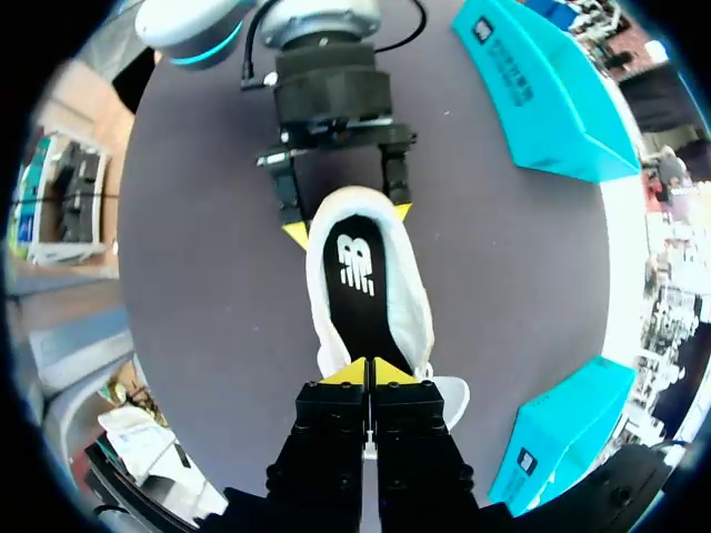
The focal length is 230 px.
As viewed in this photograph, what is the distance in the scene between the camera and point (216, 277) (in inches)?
9.38

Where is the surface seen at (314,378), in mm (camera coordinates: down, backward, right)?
(128, -261, -69)

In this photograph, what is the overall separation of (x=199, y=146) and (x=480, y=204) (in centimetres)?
39.1

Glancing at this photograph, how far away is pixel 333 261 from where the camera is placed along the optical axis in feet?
0.701

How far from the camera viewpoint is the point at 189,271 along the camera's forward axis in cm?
23.2

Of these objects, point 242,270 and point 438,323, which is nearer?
point 242,270

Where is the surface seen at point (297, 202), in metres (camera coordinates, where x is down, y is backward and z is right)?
(-0.060, -0.186, -0.063)

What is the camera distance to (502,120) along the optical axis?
0.264 meters

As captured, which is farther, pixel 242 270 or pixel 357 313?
pixel 242 270

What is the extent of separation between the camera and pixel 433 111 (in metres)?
0.259

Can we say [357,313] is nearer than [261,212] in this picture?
Yes

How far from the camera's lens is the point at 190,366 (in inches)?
9.38

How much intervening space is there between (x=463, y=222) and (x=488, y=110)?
20.6 centimetres

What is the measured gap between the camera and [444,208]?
0.879 ft

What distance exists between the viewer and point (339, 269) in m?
0.215

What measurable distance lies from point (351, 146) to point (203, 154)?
0.744 feet

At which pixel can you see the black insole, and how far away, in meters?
(366, 273), 0.218 meters

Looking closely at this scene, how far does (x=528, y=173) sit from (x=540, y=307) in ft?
0.695
